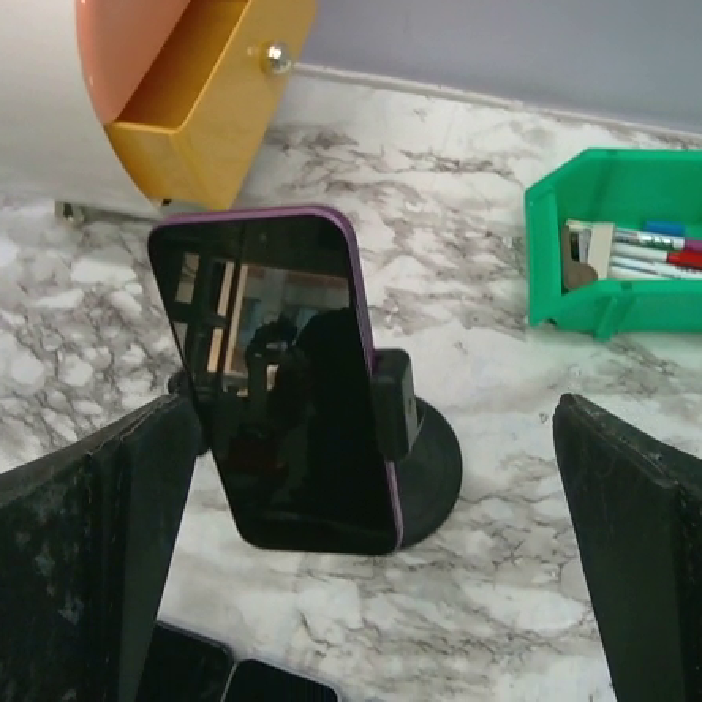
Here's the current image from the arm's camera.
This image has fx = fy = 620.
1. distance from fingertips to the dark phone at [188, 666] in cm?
roughly 32.3 centimetres
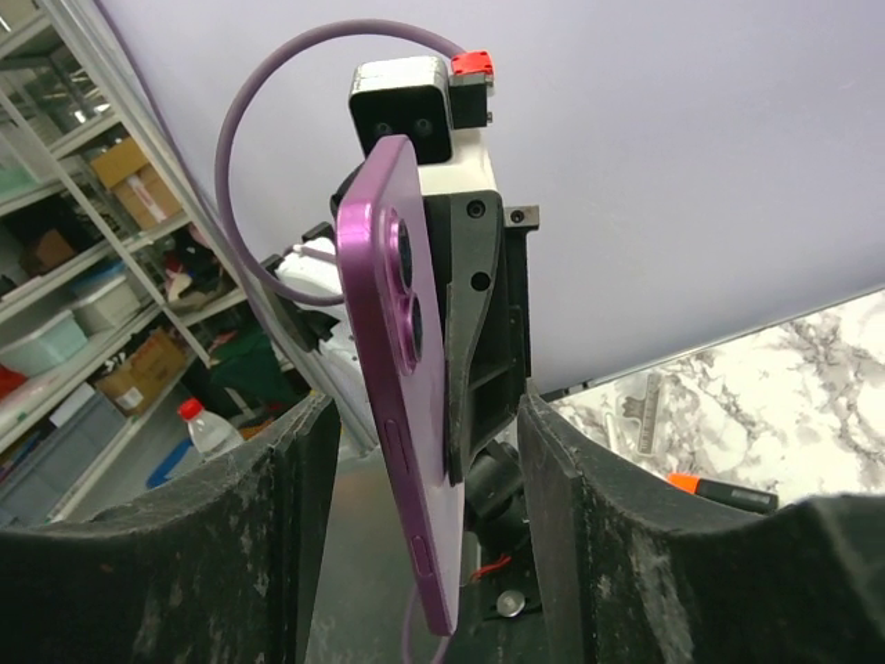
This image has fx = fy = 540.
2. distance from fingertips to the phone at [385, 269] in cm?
roughly 5.7 centimetres
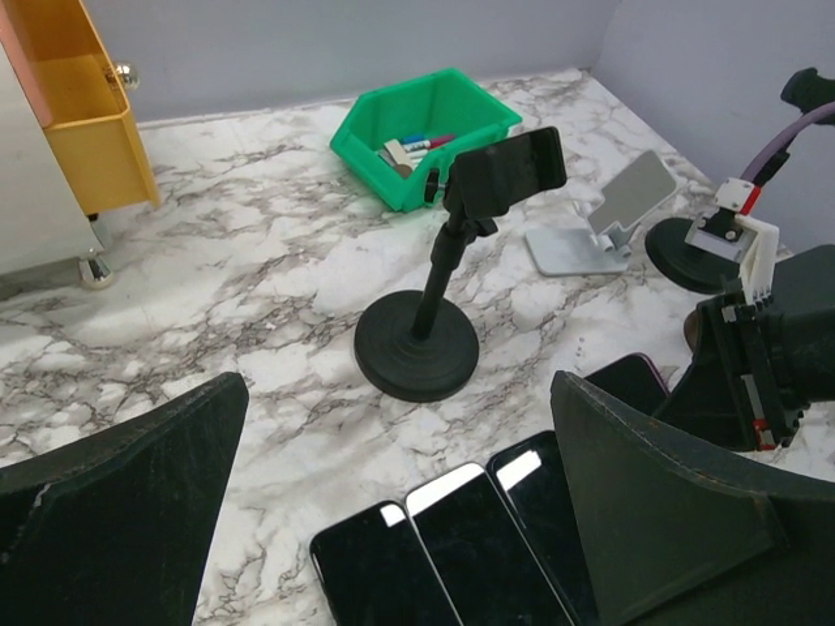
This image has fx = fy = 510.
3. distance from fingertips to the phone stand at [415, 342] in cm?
roughly 29.8 centimetres
